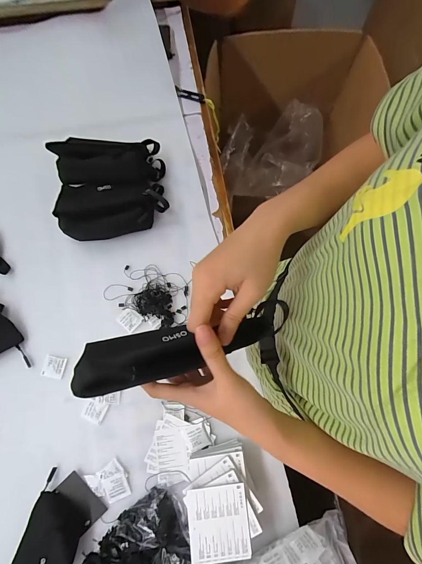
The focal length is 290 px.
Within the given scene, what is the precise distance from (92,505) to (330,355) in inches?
20.03

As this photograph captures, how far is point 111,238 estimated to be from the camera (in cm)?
62.9

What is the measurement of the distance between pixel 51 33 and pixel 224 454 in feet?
3.302

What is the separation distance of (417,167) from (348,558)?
1.868 feet

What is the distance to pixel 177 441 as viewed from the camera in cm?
49.0

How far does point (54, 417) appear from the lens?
52.7cm

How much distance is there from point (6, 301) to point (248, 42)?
105.2cm

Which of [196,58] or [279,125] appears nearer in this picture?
[196,58]

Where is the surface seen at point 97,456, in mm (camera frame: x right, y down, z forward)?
(-204, 319, 498)

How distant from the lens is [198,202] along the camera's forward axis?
653mm

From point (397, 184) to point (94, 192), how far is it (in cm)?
56.6

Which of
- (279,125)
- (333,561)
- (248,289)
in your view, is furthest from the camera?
(279,125)

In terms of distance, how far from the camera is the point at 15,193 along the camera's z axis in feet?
2.295

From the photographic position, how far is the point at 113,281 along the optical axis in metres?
0.609

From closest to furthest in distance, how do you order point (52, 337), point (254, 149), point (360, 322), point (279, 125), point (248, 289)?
point (360, 322) → point (248, 289) → point (52, 337) → point (279, 125) → point (254, 149)

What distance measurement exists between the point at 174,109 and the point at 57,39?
0.317 meters

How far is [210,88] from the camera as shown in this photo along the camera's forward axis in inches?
43.73

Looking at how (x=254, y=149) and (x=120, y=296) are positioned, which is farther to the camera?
(x=254, y=149)

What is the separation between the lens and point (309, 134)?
115.0cm

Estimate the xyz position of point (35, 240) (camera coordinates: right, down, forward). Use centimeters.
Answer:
(-36.7, -7.8, 65.3)

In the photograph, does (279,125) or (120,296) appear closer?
(120,296)

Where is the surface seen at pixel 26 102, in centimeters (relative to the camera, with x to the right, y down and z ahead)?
(-41.6, -39.7, 75.1)

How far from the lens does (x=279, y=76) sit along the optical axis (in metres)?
1.153
